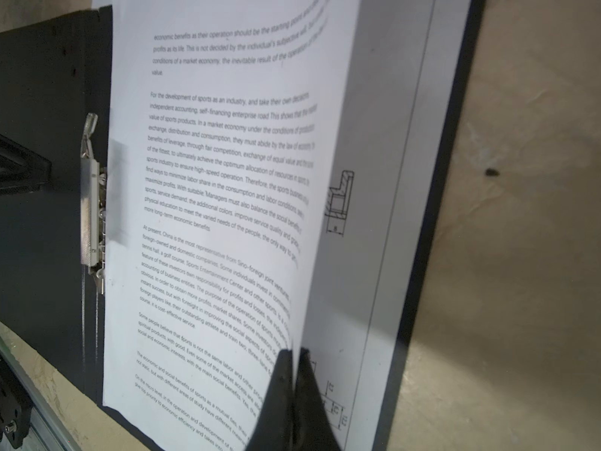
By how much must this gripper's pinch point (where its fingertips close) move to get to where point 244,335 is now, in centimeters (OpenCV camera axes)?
(-3.0, 1.3, 6.0)

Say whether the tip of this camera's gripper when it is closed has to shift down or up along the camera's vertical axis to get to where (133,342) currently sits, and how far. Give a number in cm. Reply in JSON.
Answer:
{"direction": "down", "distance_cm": 3.8}

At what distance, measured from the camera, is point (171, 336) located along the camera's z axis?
180 mm

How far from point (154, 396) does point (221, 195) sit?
0.164 metres

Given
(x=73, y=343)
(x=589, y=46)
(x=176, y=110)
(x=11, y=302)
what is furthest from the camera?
(x=11, y=302)

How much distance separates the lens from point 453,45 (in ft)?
0.340

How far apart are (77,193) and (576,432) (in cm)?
33.0

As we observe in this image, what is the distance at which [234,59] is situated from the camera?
135mm

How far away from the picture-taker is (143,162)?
0.173 m

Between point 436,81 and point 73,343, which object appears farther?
point 73,343

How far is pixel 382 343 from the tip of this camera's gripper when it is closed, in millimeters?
54

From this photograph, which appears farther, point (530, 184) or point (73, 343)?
point (73, 343)

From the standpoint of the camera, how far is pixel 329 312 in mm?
134

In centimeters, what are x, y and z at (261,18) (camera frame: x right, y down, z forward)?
(-2.0, -9.7, 12.6)

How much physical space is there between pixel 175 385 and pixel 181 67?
0.669 feet

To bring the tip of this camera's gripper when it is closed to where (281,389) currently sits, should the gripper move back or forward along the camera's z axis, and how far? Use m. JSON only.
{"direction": "back", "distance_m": 0.021}

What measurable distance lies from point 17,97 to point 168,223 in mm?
234

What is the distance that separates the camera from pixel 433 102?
0.108 meters

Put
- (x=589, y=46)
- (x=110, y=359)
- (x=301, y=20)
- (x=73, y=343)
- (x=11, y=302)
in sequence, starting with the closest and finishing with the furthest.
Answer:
1. (x=589, y=46)
2. (x=301, y=20)
3. (x=110, y=359)
4. (x=73, y=343)
5. (x=11, y=302)

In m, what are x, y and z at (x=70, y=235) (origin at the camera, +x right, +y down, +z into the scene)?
(-0.206, 0.008, 0.220)

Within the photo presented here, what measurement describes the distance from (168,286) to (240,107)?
123mm

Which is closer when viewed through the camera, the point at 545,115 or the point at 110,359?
the point at 545,115

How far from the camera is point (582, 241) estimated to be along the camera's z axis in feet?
0.312

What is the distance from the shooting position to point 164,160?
0.165m

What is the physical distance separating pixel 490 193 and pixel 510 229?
1.5cm

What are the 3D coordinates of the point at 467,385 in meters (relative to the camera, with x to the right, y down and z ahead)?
(0.072, 0.065, 0.113)

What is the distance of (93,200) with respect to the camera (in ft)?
0.605
